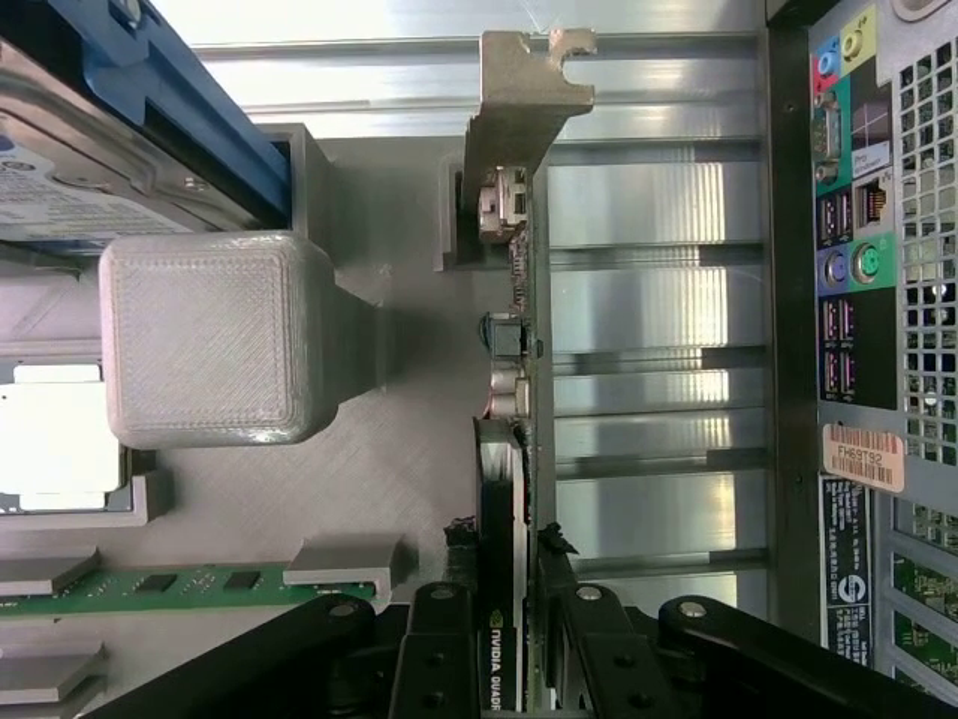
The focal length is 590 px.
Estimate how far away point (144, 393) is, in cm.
7.4
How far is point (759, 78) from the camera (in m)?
0.211
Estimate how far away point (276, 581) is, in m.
0.201
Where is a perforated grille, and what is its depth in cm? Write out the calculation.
Pixel: (925, 83)
Opposite edges: (927, 56), (927, 459)
Apparent size = 459 − 56 = 403 px
True size ≈ 10.9 cm
Depth = focal length × true size ÷ apparent size = 590 × 10.9 ÷ 403 = 16.0 cm
